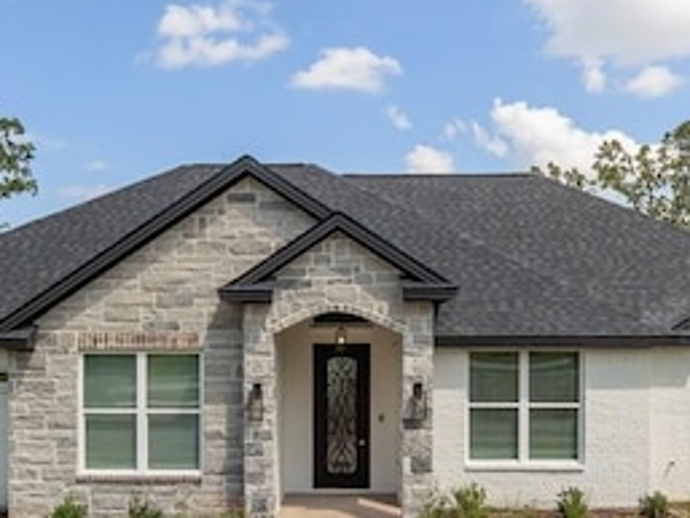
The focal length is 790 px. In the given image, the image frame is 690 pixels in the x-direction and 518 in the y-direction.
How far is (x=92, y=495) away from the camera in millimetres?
12093

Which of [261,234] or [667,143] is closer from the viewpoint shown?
[261,234]

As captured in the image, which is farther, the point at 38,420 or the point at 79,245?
the point at 79,245

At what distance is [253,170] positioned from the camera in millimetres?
12620

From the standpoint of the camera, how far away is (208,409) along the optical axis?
12267 mm

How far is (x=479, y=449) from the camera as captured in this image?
13.2 m

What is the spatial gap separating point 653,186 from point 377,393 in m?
28.0

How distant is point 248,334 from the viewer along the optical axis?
11881mm

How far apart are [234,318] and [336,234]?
2119mm

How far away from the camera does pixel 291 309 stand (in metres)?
11.9

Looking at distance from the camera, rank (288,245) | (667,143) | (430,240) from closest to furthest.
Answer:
(288,245) < (430,240) < (667,143)

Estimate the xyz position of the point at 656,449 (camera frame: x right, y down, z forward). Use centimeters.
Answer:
(531, 330, 1362)

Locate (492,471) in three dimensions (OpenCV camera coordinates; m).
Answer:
(2.43, 3.55, 13.03)

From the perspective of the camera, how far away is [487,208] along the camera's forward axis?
1833 cm

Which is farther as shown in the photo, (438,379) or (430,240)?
(430,240)

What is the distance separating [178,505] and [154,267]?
3.80 meters

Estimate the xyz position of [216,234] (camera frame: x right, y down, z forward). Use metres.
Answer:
(-2.08, -0.36, 12.56)

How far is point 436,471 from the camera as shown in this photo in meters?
13.0

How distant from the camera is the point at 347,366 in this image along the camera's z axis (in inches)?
565

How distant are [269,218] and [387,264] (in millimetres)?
2090

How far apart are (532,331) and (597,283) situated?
2712mm

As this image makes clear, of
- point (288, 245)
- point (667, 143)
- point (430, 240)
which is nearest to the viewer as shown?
point (288, 245)

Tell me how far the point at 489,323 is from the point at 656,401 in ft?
10.7
